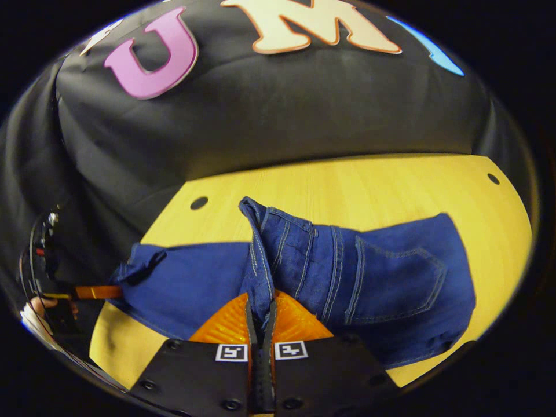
(1) Which one is farther, camera-wise: the spot at pixel (x=299, y=75) or the spot at pixel (x=145, y=115)?
Solution: the spot at pixel (x=145, y=115)
(2) Which of the two, the spot at pixel (x=176, y=209) or the spot at pixel (x=197, y=140), is further from the camera?
Solution: the spot at pixel (x=197, y=140)
(3) Need depth of the spot at pixel (x=176, y=210) from the camera.
Solution: 42.0 cm
(4) Is the gap between the camera and the spot at pixel (x=180, y=220) smaller than 24 cm?
Solution: no
(5) Judging from the image, how far is the spot at pixel (x=145, y=115) from the spot at pixel (x=176, y=209)?
Solution: 39.6 cm
(6) Depth to the spot at pixel (x=212, y=203), please.
Solution: 40.2 cm
